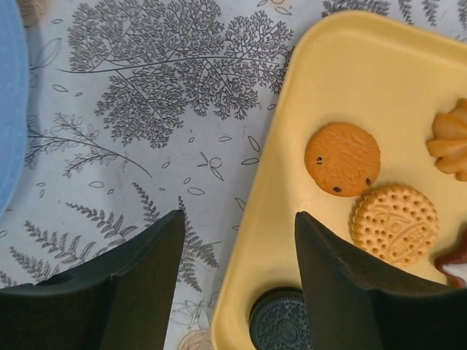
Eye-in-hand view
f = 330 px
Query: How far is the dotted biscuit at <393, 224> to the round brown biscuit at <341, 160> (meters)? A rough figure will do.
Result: 0.05
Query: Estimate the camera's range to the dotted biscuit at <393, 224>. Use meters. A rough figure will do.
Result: 0.19
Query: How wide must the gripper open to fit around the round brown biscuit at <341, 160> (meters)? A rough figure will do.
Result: 0.04
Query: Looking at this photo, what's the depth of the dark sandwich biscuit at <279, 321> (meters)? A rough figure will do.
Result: 0.19
